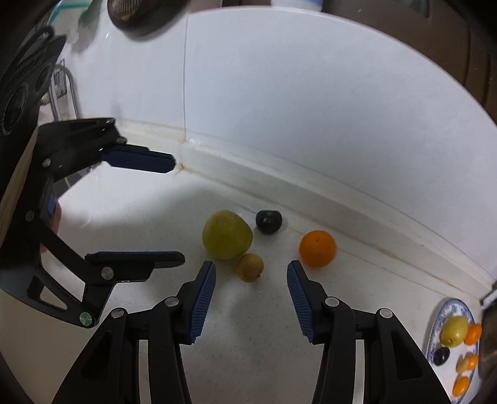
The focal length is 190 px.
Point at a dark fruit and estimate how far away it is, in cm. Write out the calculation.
Location: (268, 220)
Endpoints: (256, 222), (282, 222)
Span in pixels = 282 − 256 = 26 px
Physical span ≈ 2.9 cm
Distance from the camera = focal length × physical span / span in pixels = 190 × 2.9 / 26 = 21.2 cm
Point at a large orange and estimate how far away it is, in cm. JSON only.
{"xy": [318, 246], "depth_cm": 17.7}
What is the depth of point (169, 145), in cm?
27.4
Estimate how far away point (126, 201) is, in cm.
22.9
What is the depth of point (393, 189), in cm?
17.6
